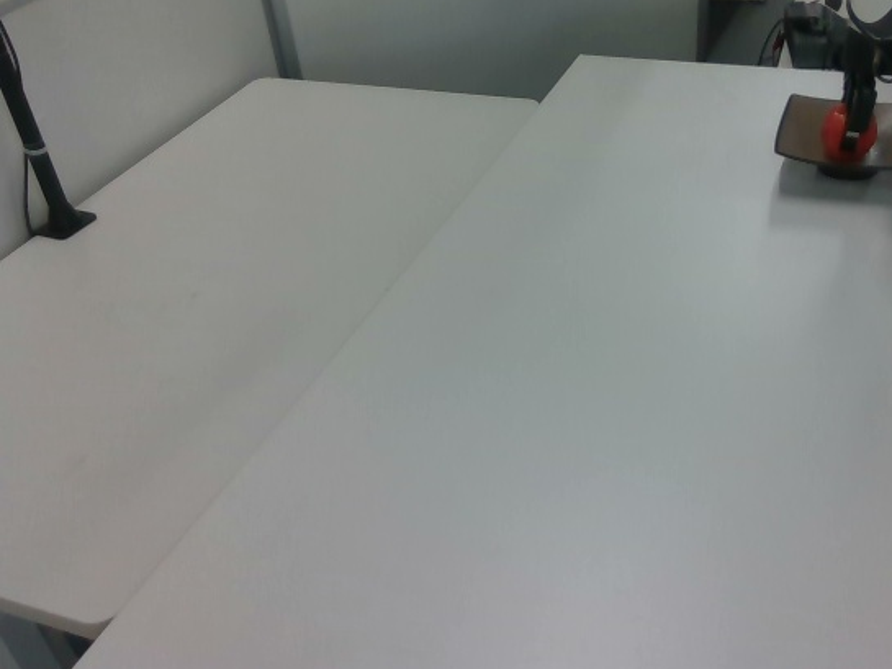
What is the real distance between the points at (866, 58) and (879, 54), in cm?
1.7
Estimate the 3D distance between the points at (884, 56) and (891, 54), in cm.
1.0
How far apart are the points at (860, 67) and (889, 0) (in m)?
0.207
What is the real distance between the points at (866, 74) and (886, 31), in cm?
17.3
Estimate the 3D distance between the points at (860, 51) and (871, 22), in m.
0.162
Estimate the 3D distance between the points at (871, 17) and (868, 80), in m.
0.195
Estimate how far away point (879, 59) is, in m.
1.349
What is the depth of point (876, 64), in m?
1.354
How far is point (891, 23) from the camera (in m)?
1.180
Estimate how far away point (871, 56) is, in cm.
134.8
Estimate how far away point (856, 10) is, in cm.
120.4
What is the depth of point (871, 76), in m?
1.365
